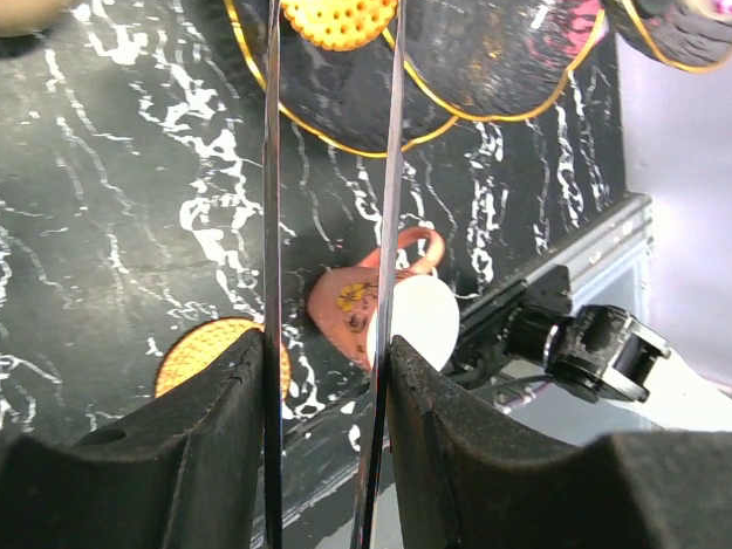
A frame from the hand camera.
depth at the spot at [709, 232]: 664 mm
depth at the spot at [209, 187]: 350 mm
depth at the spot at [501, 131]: 515 mm
